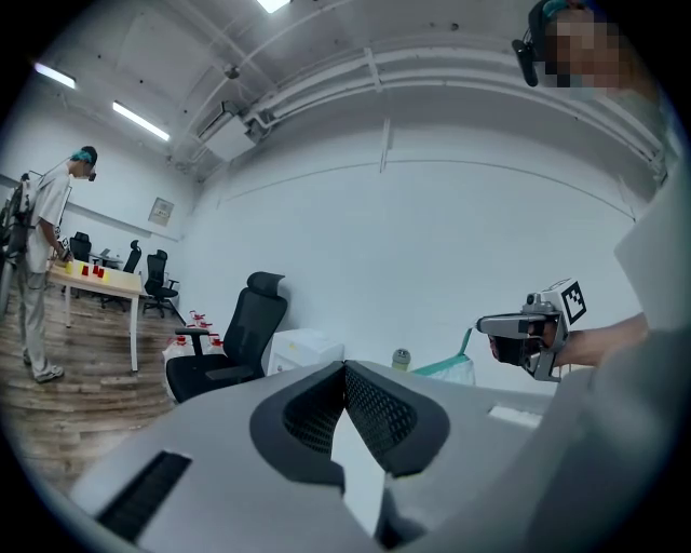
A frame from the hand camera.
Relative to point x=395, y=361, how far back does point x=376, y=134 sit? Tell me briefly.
Roughly 0.47 m.
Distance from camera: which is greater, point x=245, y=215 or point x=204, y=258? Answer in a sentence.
My answer is point x=204, y=258.
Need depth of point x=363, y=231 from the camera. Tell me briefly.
Estimated at 1.07 m.
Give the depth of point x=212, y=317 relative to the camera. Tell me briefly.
Close to 1.72 m.
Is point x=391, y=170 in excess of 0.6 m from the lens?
yes
